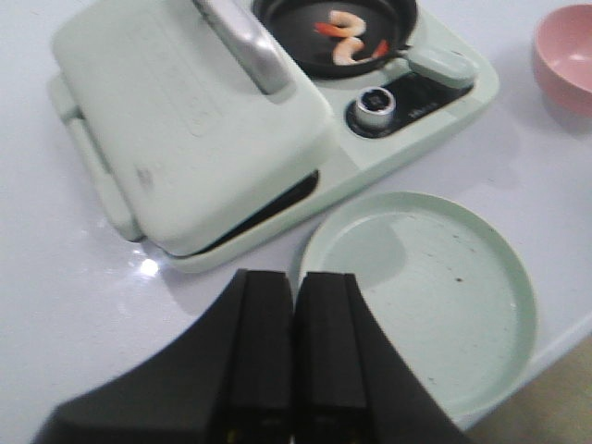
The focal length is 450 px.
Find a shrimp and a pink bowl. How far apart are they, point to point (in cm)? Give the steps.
Shrimp: at (344, 23), depth ≈ 47.9 cm
Pink bowl: at (561, 60), depth ≈ 48.5 cm
Gap across the image ≈ 23.2 cm
Depth gap = 48.5 - 47.9 = 0.6 cm
Total distance = sqrt(gap across the image^2 + depth gap^2) = sqrt(23.2^2 + 0.6^2) = 23.2 cm
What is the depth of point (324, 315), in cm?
9.4
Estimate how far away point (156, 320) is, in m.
0.384
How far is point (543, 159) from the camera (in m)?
0.454
